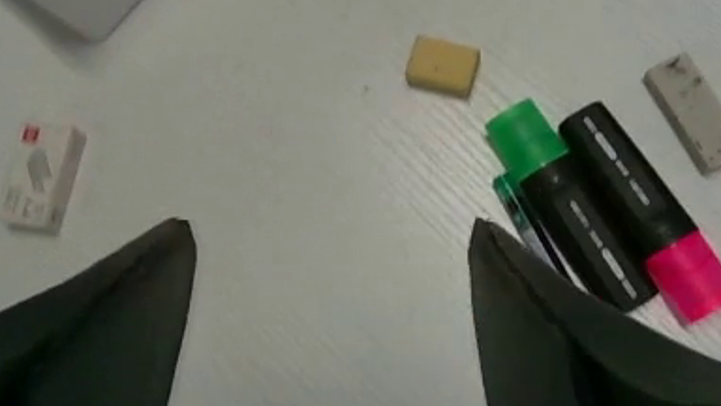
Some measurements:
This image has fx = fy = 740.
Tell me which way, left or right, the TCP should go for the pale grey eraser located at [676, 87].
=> Right.
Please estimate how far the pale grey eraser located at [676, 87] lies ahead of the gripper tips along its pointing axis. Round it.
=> About 16 centimetres.
